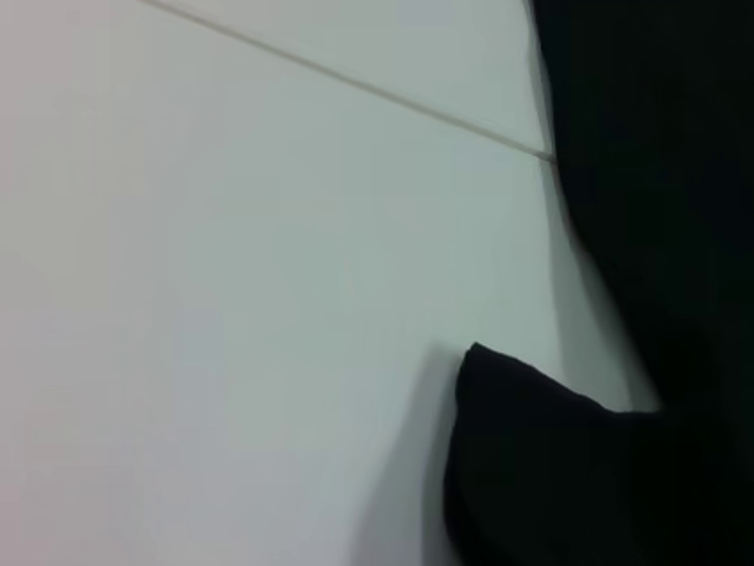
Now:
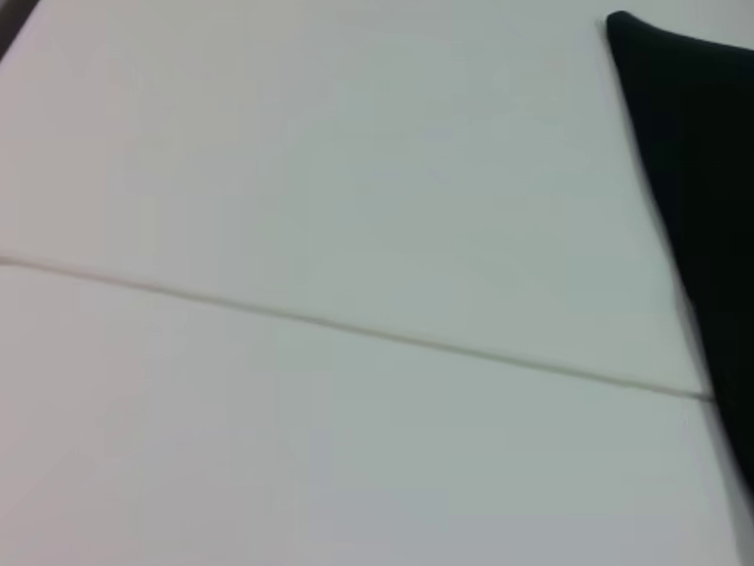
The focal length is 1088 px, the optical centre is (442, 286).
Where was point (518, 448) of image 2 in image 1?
[341, 159]
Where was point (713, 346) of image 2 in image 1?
[563, 112]
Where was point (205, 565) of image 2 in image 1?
out of view
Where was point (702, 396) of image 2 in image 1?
[543, 155]
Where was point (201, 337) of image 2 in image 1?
out of view
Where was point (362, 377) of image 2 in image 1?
[177, 57]
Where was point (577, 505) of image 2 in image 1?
[395, 222]
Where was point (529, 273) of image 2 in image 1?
[382, 5]
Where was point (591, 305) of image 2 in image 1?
[444, 49]
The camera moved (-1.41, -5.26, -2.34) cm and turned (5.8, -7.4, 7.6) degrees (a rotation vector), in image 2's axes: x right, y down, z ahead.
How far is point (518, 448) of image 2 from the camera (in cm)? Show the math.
Match in image 1: (341, 159)
Lens distortion: small
Without the rotation = (341, 159) rotated by (-5.8, 7.4, -7.6) degrees = (473, 275)
Shift in y = 275 - 448 = -173 px
Pixels from centre = 275 - 286 = -11 px
Depth = (focal length * move down - pixels from centre * move ahead) / shift = (1088 * (-5.26) - (-11) * (-2.34)) / (-173) = (-5722.88 - 25.74) / (-173) = -5748.62 / (-173) = 33.2 cm
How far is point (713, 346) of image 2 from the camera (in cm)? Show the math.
Match in image 1: (563, 112)
Lens distortion: small
Without the rotation = (563, 112) rotated by (-5.8, 7.4, -7.6) degrees = (688, 197)
Shift in y = 197 - 346 = -149 px
Pixels from centre = 197 - 286 = -89 px
Depth = (focal length * move down - pixels from centre * move ahead) / shift = (1088 * (-5.26) - (-89) * (-2.34)) / (-149) = (-5722.88 - 208.26) / (-149) = -5931.14 / (-149) = 39.8 cm
